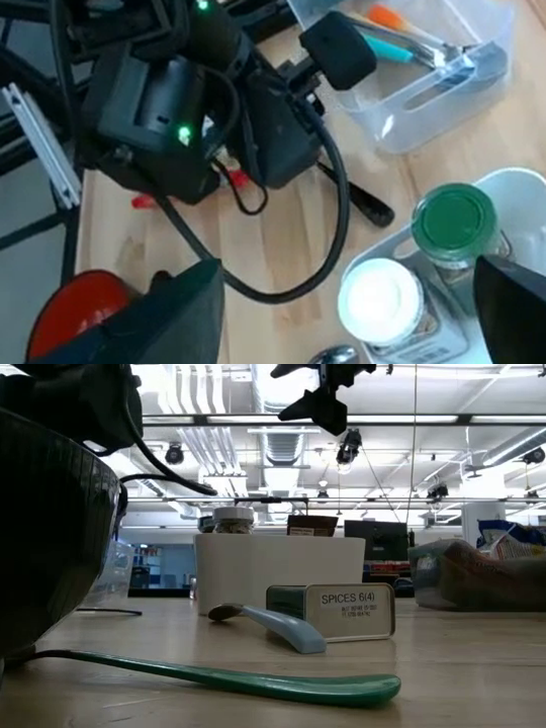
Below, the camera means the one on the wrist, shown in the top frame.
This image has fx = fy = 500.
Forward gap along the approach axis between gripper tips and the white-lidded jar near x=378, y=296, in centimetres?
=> 12.9 centimetres
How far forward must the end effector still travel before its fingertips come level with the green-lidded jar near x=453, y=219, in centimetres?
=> 14.4 centimetres
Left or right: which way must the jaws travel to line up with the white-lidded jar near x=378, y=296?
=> right
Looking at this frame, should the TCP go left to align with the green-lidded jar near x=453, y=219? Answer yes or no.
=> no
